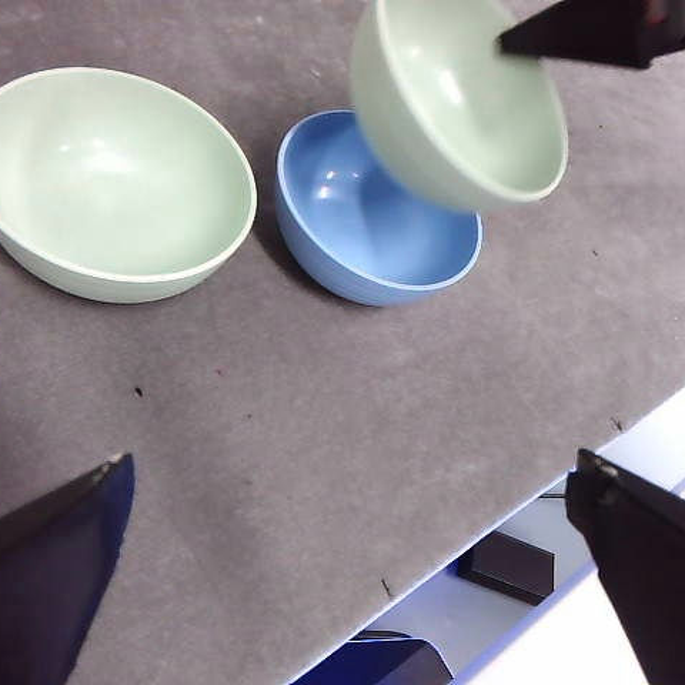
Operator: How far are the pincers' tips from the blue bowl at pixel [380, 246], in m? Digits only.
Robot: 0.324
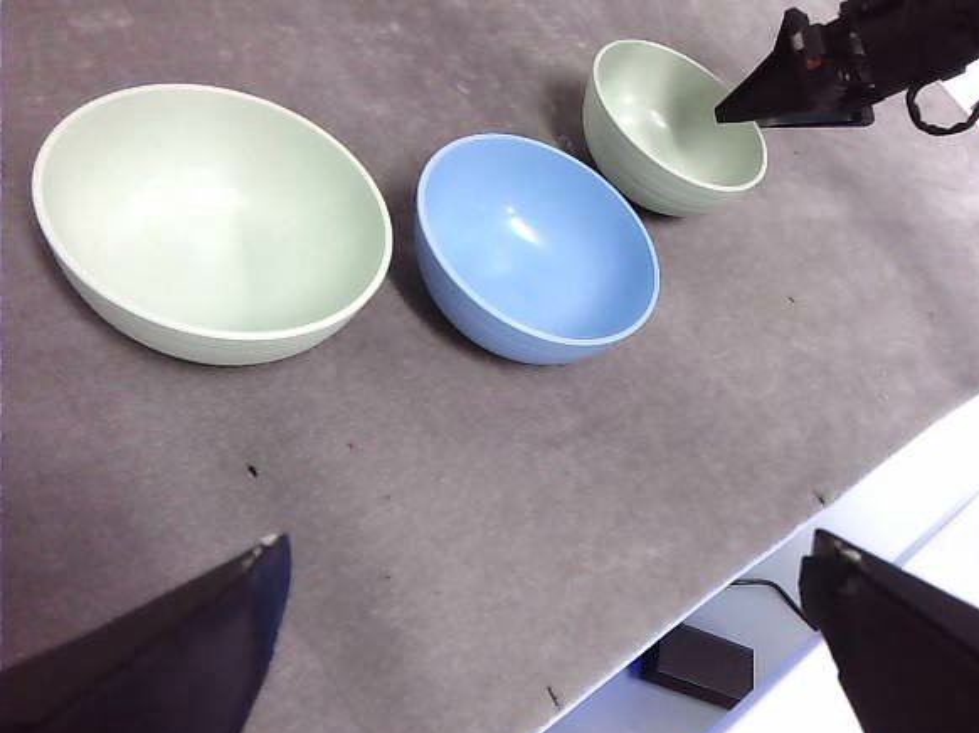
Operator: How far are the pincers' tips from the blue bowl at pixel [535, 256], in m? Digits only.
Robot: 0.343
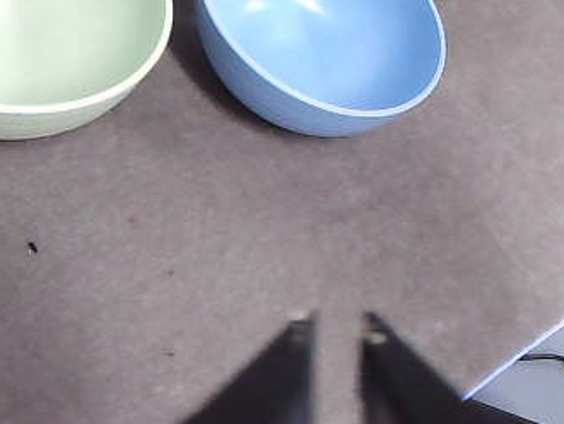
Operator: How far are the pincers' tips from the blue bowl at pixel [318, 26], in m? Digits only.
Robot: 0.342
